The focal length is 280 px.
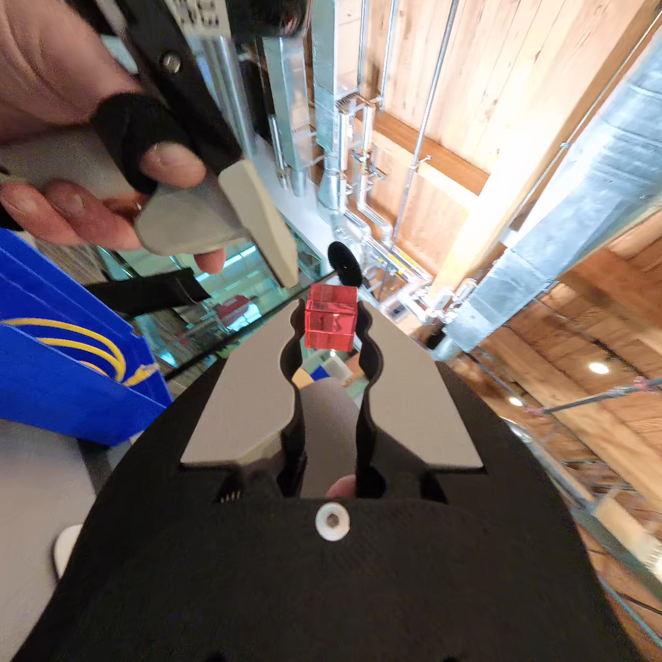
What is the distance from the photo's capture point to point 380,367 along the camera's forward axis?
91 millimetres

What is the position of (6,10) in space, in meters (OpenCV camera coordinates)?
(-0.103, -0.102, 0.088)

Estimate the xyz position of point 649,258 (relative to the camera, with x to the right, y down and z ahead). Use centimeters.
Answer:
(214.4, -48.7, 187.2)

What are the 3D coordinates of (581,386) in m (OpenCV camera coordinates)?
(2.531, 0.558, 2.803)

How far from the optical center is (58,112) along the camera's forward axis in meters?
0.11

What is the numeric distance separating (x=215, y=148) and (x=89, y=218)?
7.5 cm

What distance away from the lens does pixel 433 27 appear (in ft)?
7.00

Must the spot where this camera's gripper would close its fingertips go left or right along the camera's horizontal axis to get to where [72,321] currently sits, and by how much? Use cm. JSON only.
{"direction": "left", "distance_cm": 43.3}

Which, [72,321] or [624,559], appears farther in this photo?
[624,559]

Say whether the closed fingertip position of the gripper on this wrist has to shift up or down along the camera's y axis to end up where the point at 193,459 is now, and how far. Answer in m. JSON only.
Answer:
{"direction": "down", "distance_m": 0.044}

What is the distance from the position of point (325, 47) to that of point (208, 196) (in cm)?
310.8

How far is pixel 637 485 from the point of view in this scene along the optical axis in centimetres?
247.3

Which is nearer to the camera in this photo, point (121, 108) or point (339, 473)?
point (121, 108)

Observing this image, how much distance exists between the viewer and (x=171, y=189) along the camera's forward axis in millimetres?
119

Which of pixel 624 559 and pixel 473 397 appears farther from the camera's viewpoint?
pixel 624 559

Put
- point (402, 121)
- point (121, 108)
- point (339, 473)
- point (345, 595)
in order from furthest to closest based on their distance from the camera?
point (402, 121), point (339, 473), point (121, 108), point (345, 595)

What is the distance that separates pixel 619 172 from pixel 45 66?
1.74 metres

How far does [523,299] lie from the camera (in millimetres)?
1840

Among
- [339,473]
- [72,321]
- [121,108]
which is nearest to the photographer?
[121,108]

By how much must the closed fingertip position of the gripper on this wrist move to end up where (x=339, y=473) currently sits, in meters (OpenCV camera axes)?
(0.012, 0.233, 0.274)

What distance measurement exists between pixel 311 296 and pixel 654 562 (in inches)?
160.02

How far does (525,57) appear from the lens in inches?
71.53

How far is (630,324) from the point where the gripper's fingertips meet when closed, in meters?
2.60

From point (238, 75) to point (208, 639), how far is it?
515.2 centimetres

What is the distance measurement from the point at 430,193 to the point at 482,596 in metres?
3.50

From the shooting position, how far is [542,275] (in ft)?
5.41

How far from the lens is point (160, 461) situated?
6.3 centimetres
